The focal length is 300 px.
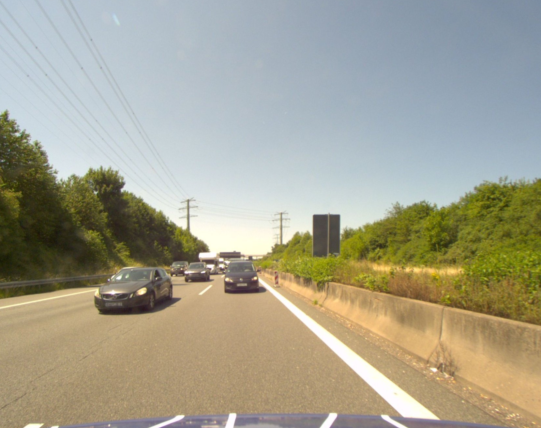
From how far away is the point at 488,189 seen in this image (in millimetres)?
39612

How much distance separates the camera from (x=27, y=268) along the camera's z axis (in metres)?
21.0

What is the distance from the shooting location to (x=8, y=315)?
9.09 m

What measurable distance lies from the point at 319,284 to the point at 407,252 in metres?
41.3

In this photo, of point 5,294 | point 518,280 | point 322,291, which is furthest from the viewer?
point 5,294

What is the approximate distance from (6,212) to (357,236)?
7080 cm

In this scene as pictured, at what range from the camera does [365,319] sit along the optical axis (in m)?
6.54

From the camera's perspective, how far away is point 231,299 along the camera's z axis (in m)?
12.6

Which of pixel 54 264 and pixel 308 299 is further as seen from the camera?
pixel 54 264

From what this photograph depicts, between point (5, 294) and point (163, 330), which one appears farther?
point (5, 294)

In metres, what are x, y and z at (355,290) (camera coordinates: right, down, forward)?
(2.09, 1.95, 7.64)

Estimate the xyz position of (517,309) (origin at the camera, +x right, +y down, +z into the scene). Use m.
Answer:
(2.89, 1.17, 3.80)

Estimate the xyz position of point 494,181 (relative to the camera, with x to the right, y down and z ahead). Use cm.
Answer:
(2590, -328, 3994)

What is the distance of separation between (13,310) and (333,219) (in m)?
14.0

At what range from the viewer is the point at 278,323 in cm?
772

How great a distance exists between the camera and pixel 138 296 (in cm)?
863

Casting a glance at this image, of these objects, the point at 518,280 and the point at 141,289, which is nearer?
the point at 518,280

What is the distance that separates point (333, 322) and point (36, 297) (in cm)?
1613

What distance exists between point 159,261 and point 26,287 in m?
43.3

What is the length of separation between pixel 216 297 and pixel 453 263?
3375 centimetres

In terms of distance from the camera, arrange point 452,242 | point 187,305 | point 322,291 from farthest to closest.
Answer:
point 452,242 → point 187,305 → point 322,291

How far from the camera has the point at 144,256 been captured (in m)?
53.9

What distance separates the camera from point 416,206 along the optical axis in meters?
53.7
